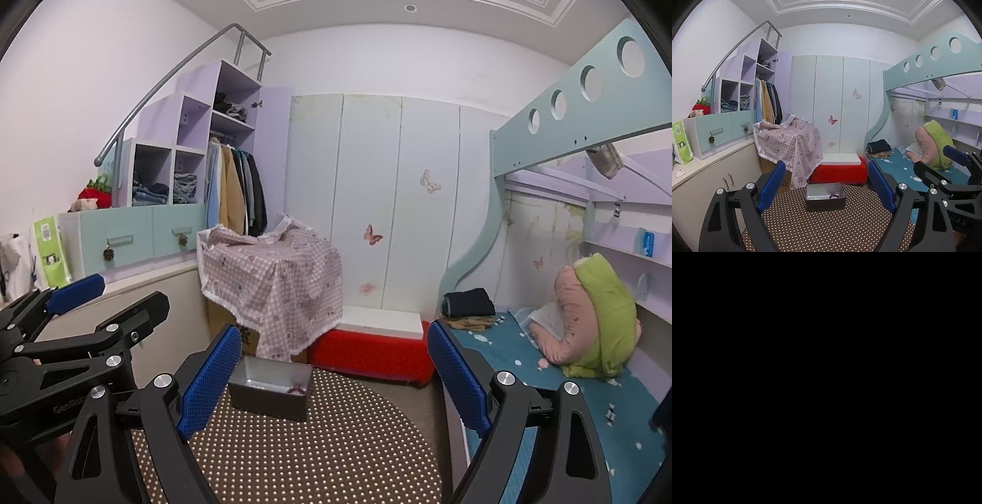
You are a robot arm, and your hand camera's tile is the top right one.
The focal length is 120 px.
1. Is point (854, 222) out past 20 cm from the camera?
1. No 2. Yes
2
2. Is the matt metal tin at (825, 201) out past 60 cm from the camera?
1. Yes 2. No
2
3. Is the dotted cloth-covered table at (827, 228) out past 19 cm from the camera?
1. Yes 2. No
1
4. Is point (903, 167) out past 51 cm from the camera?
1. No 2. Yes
2
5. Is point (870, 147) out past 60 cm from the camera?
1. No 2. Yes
2
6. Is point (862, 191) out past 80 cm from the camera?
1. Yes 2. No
2
